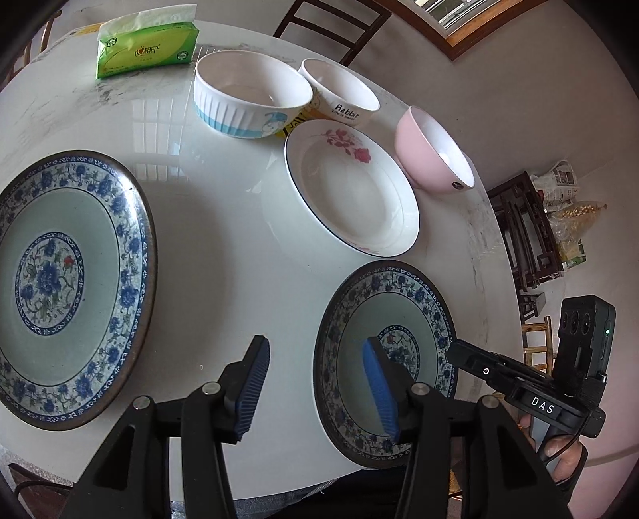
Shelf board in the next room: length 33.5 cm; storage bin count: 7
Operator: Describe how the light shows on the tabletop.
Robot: Bright, with glossy reflections.
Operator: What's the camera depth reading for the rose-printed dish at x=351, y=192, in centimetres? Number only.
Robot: 26.3
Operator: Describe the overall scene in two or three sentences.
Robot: A pale, glossy table holds several plates and bowls, along with a green pack of tissues. Black gripper jaws with blue inner pads reach in from the bottom edge, and a hand holds another black device at the right. Wooden chairs and some bags are visible in the background.
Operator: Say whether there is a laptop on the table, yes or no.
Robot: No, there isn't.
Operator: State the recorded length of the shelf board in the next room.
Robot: The shelf board's recorded length is 33.5 cm.
